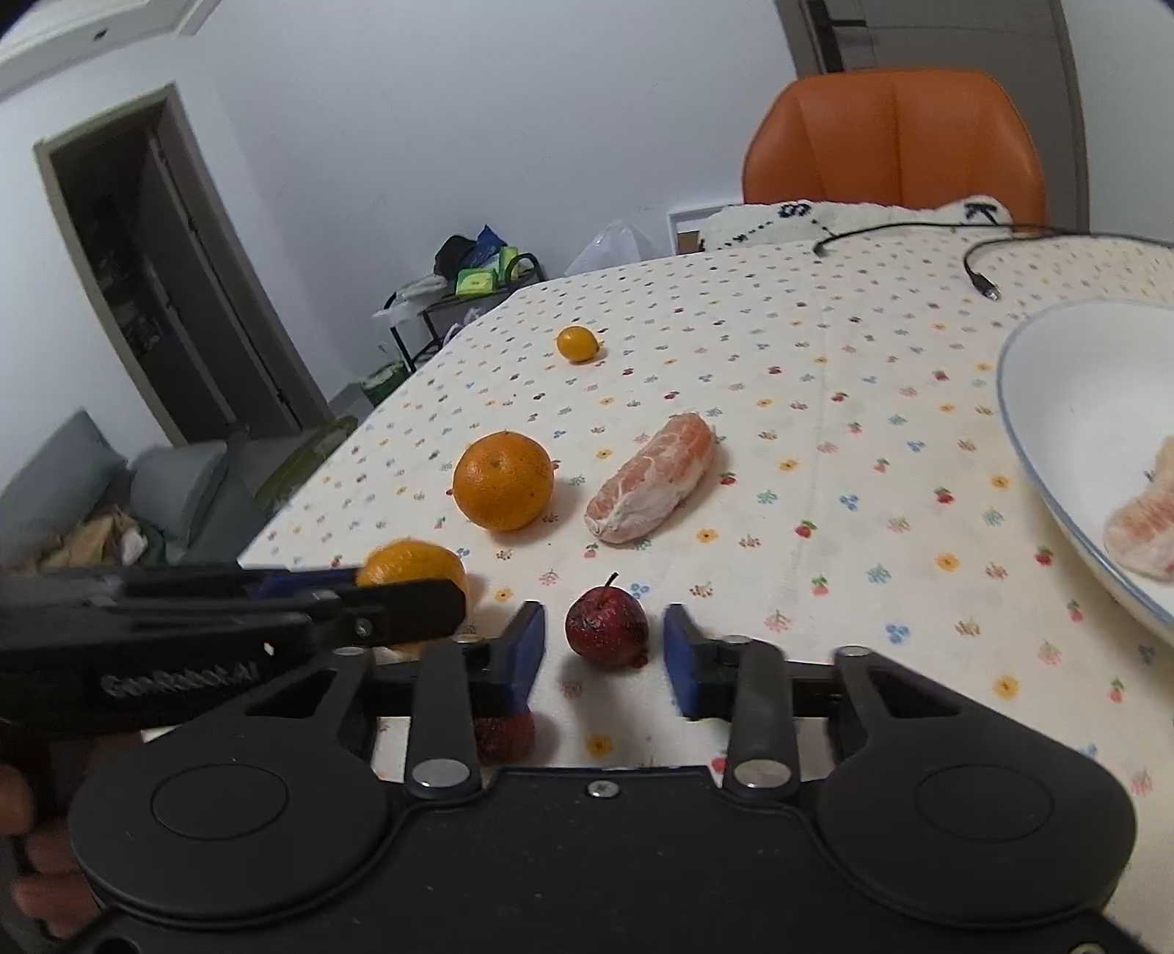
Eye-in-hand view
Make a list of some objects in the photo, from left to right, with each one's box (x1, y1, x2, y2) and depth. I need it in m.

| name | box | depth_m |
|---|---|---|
| gray sofa cushion | [128, 441, 227, 547] | 1.228 |
| white patterned cloth | [242, 231, 1174, 951] | 0.191 |
| clear plastic bag | [371, 275, 448, 329] | 1.872 |
| black side table | [390, 253, 547, 373] | 2.042 |
| small orange fruit | [453, 431, 554, 531] | 0.218 |
| small orange fruit | [556, 325, 599, 363] | 0.344 |
| clear plastic bag | [565, 220, 659, 276] | 1.490 |
| white patterned cloth | [699, 195, 1012, 252] | 0.733 |
| orange leather chair | [743, 70, 1046, 223] | 0.593 |

